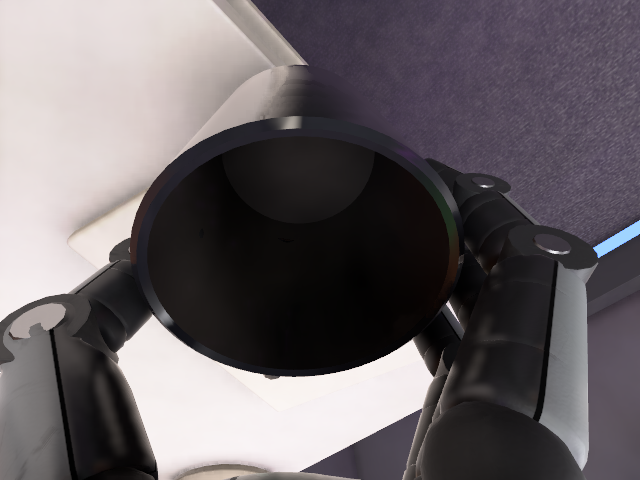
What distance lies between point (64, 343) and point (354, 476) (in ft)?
6.028

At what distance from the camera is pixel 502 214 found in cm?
8.5

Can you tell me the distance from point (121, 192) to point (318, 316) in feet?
0.473

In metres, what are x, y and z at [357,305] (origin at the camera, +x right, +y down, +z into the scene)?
(0.015, 0.026, 0.132)

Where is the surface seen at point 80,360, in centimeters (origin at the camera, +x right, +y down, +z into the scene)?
(-5.2, 2.6, 7.2)

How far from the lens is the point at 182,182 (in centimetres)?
9.8

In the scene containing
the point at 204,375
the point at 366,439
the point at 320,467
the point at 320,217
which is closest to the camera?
the point at 320,217

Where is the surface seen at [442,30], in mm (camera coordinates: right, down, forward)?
(309, -528, 828)

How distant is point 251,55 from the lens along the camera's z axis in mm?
160

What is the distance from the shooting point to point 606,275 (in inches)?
47.47

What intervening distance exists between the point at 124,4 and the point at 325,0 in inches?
30.97

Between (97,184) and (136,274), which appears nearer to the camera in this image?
(136,274)

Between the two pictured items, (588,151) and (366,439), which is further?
(366,439)

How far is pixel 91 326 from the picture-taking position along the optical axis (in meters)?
0.083

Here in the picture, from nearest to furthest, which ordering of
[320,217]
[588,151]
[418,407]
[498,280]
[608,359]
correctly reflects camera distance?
[498,280] < [320,217] < [418,407] < [588,151] < [608,359]

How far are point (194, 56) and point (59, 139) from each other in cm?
8.7

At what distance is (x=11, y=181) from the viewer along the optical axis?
0.610ft

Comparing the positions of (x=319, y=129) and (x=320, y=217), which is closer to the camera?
(x=319, y=129)

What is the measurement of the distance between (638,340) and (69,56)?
159.7 centimetres

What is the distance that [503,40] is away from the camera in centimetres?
85.2

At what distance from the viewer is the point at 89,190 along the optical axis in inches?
7.58

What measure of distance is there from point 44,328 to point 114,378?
0.022 metres

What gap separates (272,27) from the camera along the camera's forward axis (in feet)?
0.673
